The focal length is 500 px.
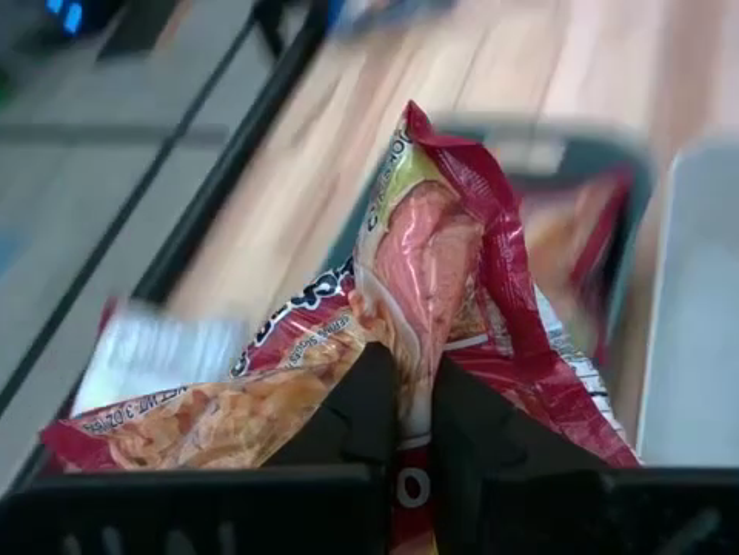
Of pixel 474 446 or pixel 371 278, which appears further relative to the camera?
pixel 371 278

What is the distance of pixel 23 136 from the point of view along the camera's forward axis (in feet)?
8.412

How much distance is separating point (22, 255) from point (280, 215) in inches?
83.26

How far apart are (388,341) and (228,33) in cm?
272.8

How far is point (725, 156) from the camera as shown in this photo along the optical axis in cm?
24.0

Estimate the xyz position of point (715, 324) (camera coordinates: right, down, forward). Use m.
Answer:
(0.185, 0.025, 0.270)

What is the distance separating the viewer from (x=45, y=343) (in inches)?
68.62

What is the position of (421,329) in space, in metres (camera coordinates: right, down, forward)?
(0.010, 0.010, 0.095)

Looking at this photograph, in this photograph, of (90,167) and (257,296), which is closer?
(257,296)

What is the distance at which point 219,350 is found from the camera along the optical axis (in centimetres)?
29.6

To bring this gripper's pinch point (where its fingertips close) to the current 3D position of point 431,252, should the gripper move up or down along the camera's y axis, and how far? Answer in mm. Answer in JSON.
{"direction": "up", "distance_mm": 25}

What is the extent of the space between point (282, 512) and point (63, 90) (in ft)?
10.858

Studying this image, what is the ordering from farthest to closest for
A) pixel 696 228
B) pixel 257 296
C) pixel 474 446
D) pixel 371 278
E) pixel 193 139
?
1. pixel 193 139
2. pixel 257 296
3. pixel 696 228
4. pixel 371 278
5. pixel 474 446

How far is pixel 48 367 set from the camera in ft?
5.454

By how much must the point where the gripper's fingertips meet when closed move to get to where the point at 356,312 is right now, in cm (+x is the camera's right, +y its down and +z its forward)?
(-1.0, -1.2, 0.5)

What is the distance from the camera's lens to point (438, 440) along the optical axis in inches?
3.07

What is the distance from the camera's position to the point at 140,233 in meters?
1.860

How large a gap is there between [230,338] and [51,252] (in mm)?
2058

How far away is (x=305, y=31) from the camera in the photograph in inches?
20.66

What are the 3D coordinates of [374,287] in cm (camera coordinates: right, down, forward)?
(0.1, 0.2, 10.7)

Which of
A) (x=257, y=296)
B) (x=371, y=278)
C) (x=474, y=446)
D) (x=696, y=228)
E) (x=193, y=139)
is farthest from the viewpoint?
(x=193, y=139)

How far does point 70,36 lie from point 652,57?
141.53 inches

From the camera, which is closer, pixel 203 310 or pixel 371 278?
pixel 371 278

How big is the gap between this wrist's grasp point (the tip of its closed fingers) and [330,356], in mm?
17

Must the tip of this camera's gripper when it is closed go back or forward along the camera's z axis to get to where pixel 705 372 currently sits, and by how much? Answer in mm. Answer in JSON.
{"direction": "forward", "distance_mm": 150}

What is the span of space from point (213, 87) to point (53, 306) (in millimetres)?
1152

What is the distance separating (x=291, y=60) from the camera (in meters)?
0.508
